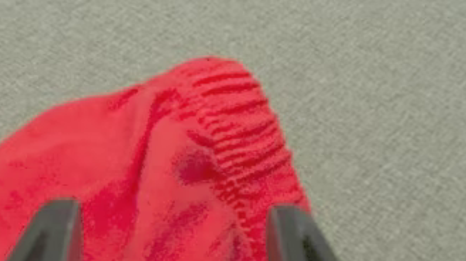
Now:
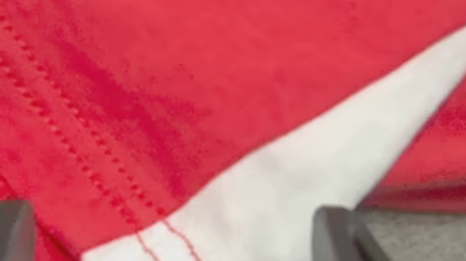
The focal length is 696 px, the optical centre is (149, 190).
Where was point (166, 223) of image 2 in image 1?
out of view
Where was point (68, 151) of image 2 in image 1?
out of view
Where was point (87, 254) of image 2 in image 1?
out of view
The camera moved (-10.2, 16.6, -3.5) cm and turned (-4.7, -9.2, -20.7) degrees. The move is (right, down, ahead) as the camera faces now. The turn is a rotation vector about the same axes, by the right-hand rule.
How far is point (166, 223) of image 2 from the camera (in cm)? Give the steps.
Same point in image 1: out of view, so can't triangulate
Estimated depth ~ 11.3 cm
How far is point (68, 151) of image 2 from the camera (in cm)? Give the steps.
Same point in image 1: out of view, so can't triangulate
Estimated depth ~ 11.7 cm
